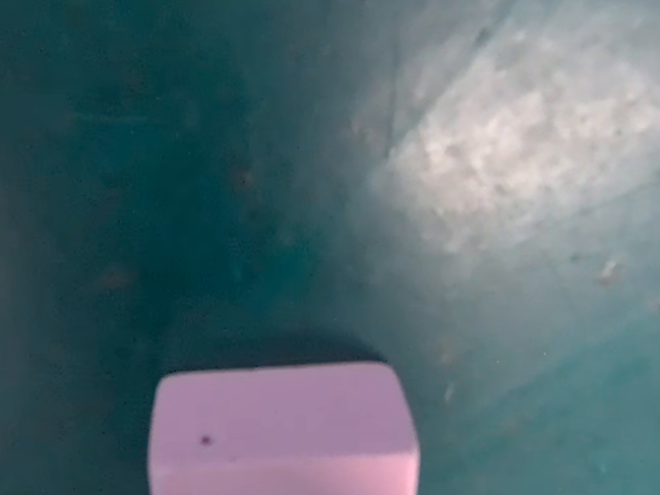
The estimated distance from the surface at (109, 103) to the small pink wooden bar @ (280, 459) is 1.6 in.
The direct distance between the surface at (523, 385) and the surface at (371, 145) works out to 1.5 in.
The small pink wooden bar @ (280, 459) has a depth from the camera of 3.0 in.
The camera is separated from the surface at (628, 393) by 3.8 in.
The distance between the lens and the surface at (94, 117) is 2.7 in.
